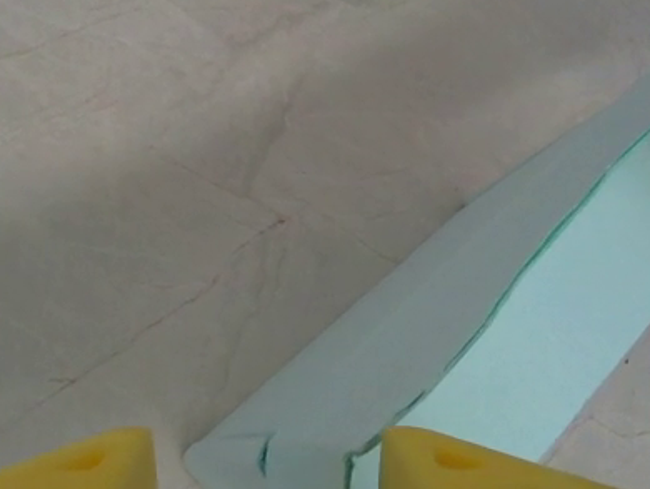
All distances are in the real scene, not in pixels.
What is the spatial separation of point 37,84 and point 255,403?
14.7 cm

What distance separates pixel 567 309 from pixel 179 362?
5.08 inches

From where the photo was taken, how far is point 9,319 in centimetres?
21.3

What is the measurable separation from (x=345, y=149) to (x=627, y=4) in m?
0.196

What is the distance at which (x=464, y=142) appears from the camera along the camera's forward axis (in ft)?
0.968

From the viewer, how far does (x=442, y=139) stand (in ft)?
0.959

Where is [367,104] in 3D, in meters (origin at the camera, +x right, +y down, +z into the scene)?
(0.018, -0.061, 0.286)

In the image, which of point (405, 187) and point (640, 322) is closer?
point (640, 322)

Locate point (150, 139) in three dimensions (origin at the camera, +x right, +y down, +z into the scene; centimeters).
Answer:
(-6.8, -4.1, 25.0)

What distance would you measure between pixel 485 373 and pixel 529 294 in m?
0.022

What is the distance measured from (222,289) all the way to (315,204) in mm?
52

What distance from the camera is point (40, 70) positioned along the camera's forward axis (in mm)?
245

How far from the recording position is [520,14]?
0.332m

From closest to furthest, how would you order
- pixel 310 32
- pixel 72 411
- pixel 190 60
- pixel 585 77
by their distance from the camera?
pixel 72 411
pixel 190 60
pixel 310 32
pixel 585 77

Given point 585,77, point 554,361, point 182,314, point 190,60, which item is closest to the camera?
point 554,361

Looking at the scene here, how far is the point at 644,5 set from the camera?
36.2 cm

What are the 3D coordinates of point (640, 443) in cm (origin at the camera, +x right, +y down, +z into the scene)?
(12.3, 7.8, 27.2)

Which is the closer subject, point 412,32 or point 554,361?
point 554,361

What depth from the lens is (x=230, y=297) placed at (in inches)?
9.43

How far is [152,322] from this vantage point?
0.228 metres

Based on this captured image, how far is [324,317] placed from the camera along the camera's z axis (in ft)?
0.814

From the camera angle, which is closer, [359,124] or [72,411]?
[72,411]

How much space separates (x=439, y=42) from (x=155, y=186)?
0.153m
